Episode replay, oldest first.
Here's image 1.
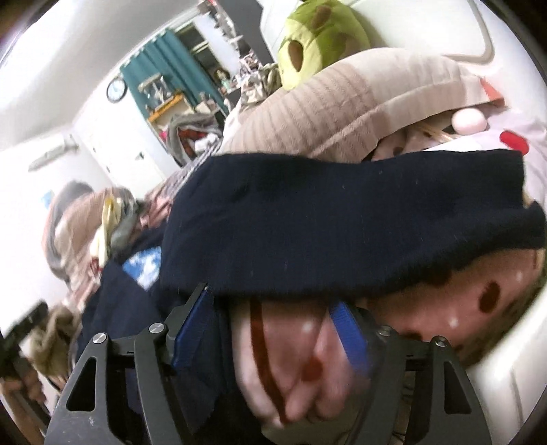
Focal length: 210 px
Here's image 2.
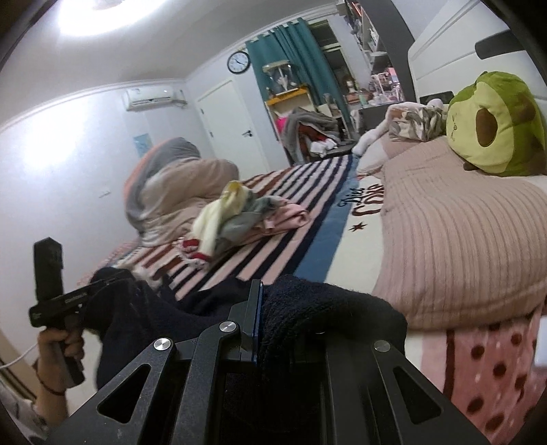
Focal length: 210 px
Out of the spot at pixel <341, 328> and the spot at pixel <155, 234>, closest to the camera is the spot at pixel <341, 328>.
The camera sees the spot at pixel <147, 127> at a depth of two hundred thirty-eight centimetres.
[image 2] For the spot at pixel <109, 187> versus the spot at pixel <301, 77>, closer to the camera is the spot at pixel <109, 187>.
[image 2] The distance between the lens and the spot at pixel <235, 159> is three hundred forty-five centimetres.
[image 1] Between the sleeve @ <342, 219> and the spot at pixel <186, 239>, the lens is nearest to the sleeve @ <342, 219>.
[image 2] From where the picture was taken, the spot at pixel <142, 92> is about two hundred ten centimetres away.
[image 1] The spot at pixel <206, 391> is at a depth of eleven centimetres.
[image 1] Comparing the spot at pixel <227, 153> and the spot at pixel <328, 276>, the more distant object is the spot at pixel <227, 153>.
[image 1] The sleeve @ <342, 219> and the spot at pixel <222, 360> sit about thirteen centimetres from each other.
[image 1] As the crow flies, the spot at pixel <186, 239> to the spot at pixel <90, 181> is three hundred sixty-eight centimetres.
